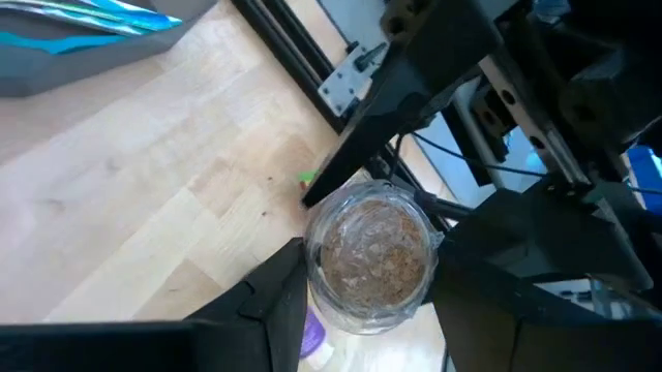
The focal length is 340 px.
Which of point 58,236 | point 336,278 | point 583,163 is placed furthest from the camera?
point 58,236

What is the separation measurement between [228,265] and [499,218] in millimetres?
271

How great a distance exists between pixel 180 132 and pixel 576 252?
13.17 inches

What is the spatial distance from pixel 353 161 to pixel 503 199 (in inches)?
2.77

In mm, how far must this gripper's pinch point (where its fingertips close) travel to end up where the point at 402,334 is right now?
429

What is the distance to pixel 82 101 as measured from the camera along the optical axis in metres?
0.28

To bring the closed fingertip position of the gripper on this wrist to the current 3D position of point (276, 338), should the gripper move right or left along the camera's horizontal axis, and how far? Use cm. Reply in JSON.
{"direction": "left", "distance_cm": 2.2}

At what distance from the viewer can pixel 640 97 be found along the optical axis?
0.294ft

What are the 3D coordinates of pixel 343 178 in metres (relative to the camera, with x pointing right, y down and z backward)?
(0.003, -0.004, -0.110)

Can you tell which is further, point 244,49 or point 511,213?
point 244,49

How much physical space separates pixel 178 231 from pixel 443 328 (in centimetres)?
27.5

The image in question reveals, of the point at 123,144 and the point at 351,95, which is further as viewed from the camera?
the point at 351,95

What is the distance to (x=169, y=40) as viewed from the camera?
332 mm

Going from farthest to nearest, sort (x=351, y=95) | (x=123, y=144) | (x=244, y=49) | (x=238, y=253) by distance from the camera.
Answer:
(x=351, y=95)
(x=244, y=49)
(x=238, y=253)
(x=123, y=144)

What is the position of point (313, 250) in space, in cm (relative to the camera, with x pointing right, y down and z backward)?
(-0.5, 1.7, -9.1)

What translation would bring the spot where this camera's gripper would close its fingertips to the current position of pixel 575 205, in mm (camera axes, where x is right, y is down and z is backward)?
(72, -14, -3)

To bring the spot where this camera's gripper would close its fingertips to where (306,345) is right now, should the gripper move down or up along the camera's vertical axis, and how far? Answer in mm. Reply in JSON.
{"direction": "down", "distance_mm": 128}

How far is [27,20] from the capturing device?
10.34 inches

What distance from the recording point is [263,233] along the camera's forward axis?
0.37m

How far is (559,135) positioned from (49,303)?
0.32m

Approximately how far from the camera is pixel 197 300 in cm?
30.0

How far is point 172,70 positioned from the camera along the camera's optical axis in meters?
0.35

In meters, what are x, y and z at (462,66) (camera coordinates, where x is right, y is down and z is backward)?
(0.037, -0.035, -0.094)

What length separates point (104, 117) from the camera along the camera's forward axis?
0.953 ft

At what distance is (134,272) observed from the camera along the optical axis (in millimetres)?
273

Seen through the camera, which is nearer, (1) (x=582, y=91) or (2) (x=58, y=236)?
(1) (x=582, y=91)

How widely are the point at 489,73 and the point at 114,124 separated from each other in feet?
1.00
